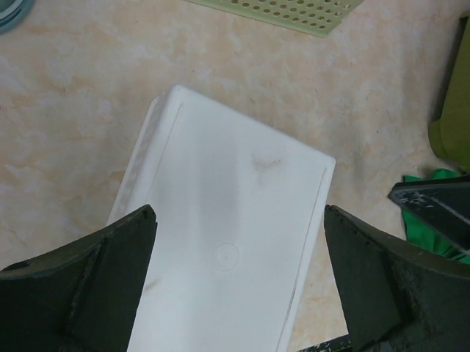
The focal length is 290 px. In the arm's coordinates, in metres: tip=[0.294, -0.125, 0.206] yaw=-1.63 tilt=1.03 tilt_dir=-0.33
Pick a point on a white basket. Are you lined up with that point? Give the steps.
White basket: pixel (236, 191)
Spot straight below the gripper: (193, 210)
Offset right in the image: about 0.041 m
Offset up in the image: about 0.016 m
Image right, in the arm's axes = (cos(yaw), sin(yaw)) = (cos(-1.63), sin(-1.63)) = (-0.059, -0.998)
Image up, in the arm's axes = (-sin(yaw), cos(yaw)) = (0.998, -0.059)
Move = offset right * image right + offset up * image up = 0.041 * (-0.059, -0.998) + 0.016 * (0.998, -0.059) = (0.014, -0.042) m
Goal = tip + move = (0.294, -0.125) + (0.014, -0.042) = (0.308, -0.167) m
Length of the move = sqrt(0.014^2 + (-0.042)^2) = 0.044 m
Lined up (within 0.02 m)? 0.044 >= 0.02, so no
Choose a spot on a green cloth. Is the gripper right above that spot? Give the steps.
Green cloth: pixel (420, 235)
Spot straight below the gripper: (193, 210)
Offset right in the image: about 0.401 m
Offset up in the image: about -0.047 m
Image right, in the arm's axes = (cos(yaw), sin(yaw)) = (cos(-1.63), sin(-1.63)) = (-0.059, -0.998)
Image up, in the arm's axes = (-sin(yaw), cos(yaw)) = (0.998, -0.059)
Move = offset right * image right + offset up * image up = 0.401 * (-0.059, -0.998) + (-0.047) * (0.998, -0.059) = (-0.071, -0.397) m
Goal = tip + move = (0.294, -0.125) + (-0.071, -0.397) = (0.223, -0.522) m
Length of the move = sqrt((-0.071)^2 + (-0.397)^2) = 0.403 m
Lined up (within 0.02 m)? 0.403 >= 0.02, so no
